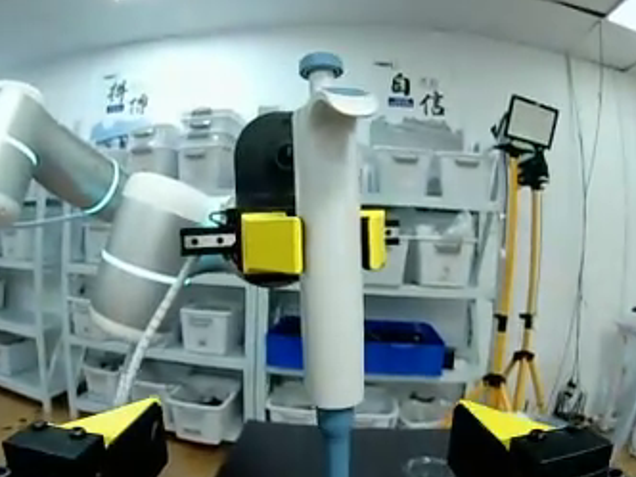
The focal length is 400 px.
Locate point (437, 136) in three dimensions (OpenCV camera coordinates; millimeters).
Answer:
(743, -638, 2393)

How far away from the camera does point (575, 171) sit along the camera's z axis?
233.4 centimetres

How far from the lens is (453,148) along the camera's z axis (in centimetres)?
237.9

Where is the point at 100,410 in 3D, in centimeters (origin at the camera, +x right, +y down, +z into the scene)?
(-128.9, 100.3, 198.3)

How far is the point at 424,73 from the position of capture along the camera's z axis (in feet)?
7.974

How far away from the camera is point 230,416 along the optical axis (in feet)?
6.160

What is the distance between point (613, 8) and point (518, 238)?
64.95 inches

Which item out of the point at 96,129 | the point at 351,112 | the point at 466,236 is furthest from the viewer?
the point at 96,129

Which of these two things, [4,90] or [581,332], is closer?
[4,90]

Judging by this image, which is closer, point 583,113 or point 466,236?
point 466,236

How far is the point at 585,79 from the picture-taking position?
92.45 inches

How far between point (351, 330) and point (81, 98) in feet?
10.693

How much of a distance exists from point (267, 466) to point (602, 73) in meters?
3.262

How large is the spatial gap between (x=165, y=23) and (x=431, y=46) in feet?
6.024

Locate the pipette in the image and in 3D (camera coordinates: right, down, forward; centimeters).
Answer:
(332, 278), at (0.5, 1.5, 14.8)

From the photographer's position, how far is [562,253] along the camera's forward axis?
2.322m

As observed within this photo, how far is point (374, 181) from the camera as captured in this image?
2.023m

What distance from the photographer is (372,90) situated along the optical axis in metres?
2.448
